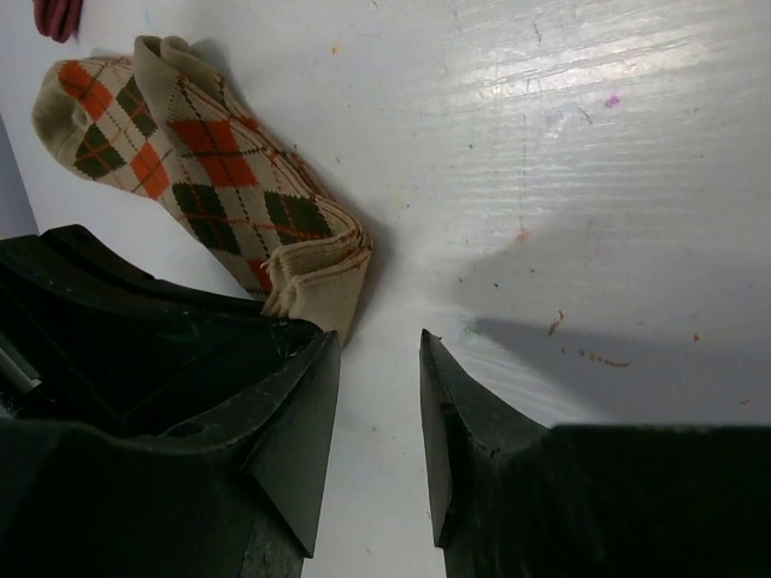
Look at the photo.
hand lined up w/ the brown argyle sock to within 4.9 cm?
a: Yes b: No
b
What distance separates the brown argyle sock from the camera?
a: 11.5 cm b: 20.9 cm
b
